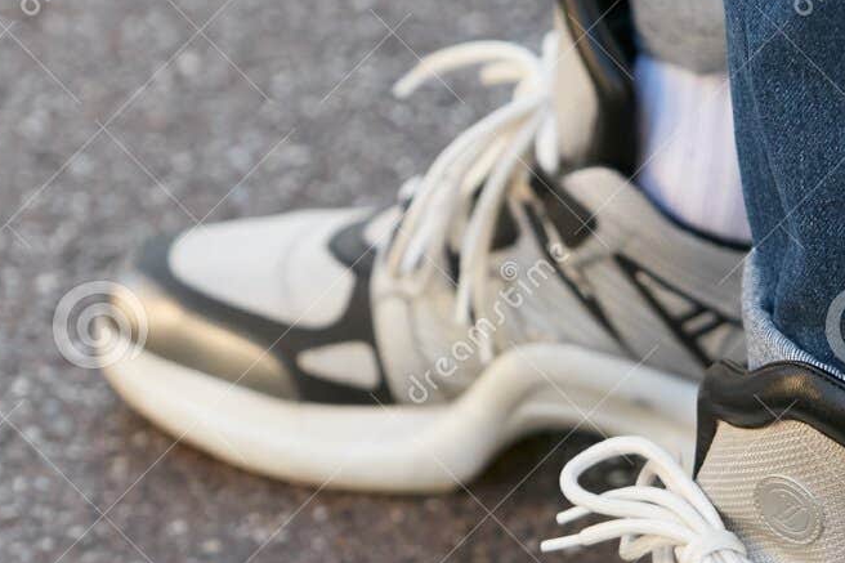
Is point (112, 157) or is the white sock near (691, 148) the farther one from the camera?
point (112, 157)
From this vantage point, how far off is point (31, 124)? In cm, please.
123.3
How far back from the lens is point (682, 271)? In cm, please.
97.4
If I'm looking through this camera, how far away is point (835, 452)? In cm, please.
80.0
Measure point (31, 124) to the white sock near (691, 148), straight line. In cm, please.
37.5
